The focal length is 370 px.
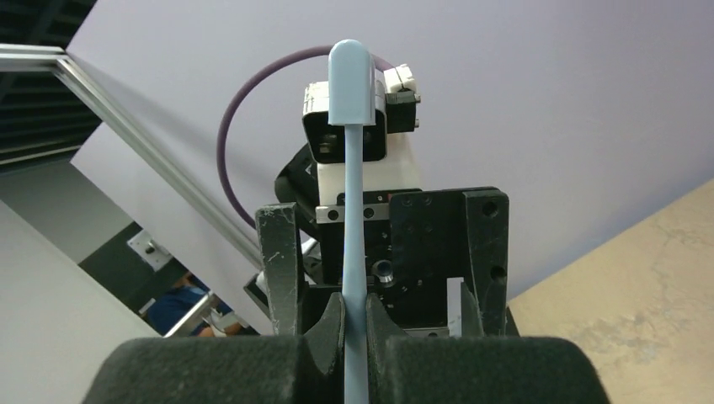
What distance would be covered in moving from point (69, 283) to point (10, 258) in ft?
1.123

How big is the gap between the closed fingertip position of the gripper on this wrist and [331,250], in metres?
0.076

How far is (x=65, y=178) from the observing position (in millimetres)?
3158

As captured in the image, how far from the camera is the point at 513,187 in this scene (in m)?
0.673

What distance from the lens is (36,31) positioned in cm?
245.7

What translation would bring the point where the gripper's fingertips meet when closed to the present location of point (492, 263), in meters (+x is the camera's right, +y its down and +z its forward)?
(0.065, -0.008, 0.032)

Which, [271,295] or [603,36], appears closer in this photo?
[271,295]

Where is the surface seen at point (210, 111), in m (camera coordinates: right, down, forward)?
(-0.295, -0.183, 0.699)

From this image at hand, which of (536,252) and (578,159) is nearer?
(578,159)

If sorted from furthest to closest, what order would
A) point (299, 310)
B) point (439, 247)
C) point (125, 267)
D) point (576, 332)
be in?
point (125, 267)
point (576, 332)
point (439, 247)
point (299, 310)

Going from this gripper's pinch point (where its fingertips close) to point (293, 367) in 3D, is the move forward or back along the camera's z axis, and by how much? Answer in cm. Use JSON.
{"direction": "back", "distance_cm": 10.4}

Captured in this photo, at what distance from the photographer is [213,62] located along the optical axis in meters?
0.663

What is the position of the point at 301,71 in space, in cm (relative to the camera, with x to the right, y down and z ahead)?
(-11.1, -23.8, 64.6)

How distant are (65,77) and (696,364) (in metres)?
1.079

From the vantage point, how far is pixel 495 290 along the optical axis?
0.568 feet

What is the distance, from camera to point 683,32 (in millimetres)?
550

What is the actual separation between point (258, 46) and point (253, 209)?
31.5cm

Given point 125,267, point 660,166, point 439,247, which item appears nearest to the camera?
point 439,247

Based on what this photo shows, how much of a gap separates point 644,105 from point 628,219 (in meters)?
0.203

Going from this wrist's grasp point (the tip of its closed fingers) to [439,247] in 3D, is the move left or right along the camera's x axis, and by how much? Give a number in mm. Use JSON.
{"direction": "right", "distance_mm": 45}

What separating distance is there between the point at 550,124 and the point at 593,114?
6.9 centimetres

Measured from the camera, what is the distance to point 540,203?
26.63 inches

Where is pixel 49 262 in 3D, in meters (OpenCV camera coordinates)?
(-2.060, 0.364, 2.366)

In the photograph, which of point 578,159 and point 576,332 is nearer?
point 576,332

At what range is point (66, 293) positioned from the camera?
2293 millimetres

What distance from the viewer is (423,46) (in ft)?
1.997

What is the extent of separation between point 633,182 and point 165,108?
0.880 meters
